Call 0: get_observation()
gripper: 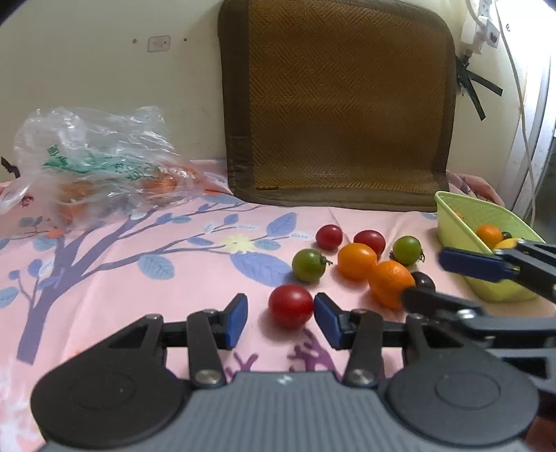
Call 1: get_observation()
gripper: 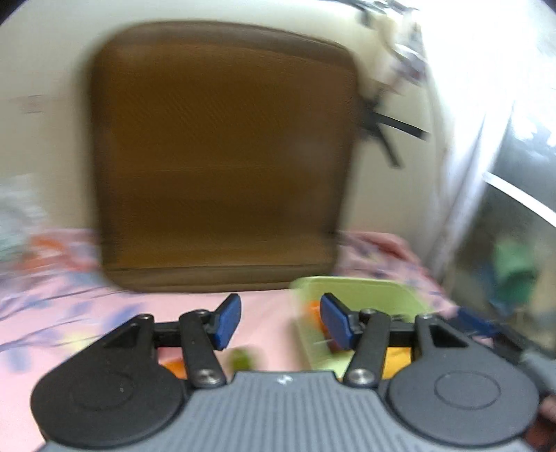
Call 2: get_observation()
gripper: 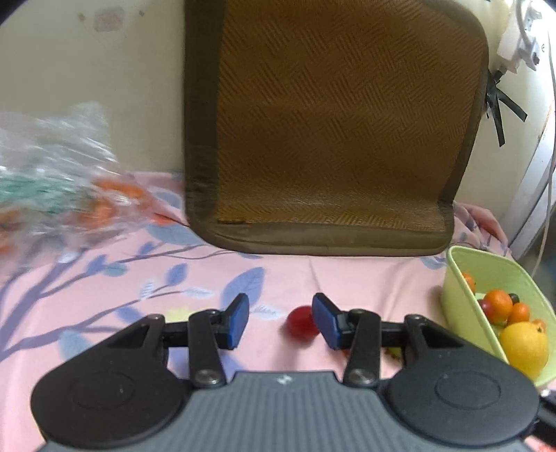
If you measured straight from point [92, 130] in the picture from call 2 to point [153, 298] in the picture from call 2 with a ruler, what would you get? 175 millimetres
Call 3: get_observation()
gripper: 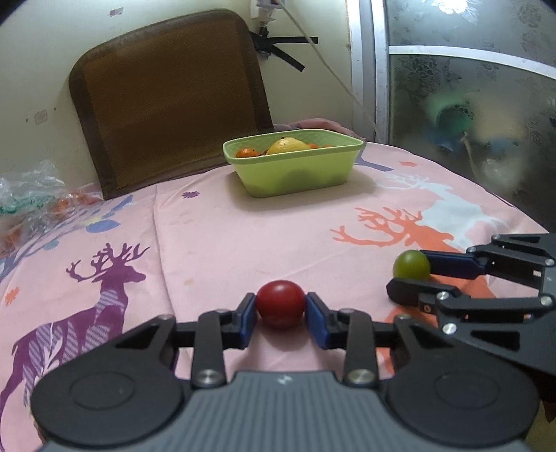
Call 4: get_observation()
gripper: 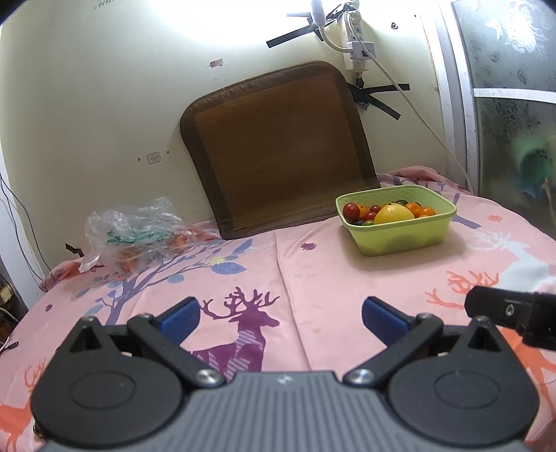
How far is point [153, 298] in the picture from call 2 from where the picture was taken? 143 millimetres
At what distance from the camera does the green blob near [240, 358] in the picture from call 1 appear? 205 millimetres
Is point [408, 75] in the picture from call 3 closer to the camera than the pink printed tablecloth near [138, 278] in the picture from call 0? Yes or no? No
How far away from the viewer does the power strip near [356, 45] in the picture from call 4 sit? 414 millimetres
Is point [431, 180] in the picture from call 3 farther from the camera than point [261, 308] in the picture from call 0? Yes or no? Yes
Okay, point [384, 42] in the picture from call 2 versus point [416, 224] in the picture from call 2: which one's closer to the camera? Point [384, 42] in the picture from call 2
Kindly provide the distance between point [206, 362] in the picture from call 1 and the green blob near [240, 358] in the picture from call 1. 155 millimetres
